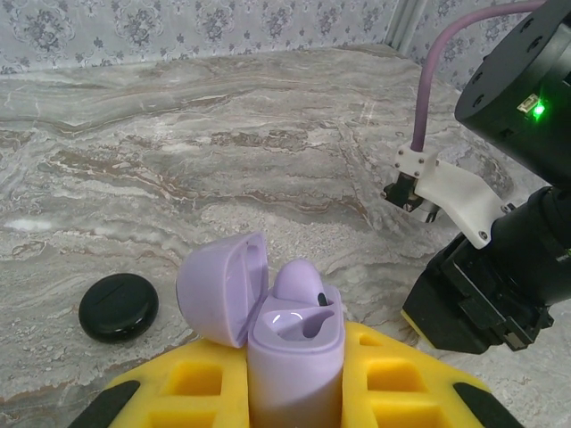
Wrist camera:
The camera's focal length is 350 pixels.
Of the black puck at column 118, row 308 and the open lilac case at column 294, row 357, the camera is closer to the open lilac case.
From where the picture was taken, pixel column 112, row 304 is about 22.9 centimeters away.
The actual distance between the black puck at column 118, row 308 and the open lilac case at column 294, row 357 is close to 20.5 centimeters.
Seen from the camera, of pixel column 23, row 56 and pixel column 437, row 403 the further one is pixel column 23, row 56.
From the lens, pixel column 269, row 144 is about 41.2 centimeters away.
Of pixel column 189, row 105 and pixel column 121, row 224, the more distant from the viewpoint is pixel column 189, row 105.
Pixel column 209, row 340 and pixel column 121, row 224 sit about 26.0 centimeters from each other.
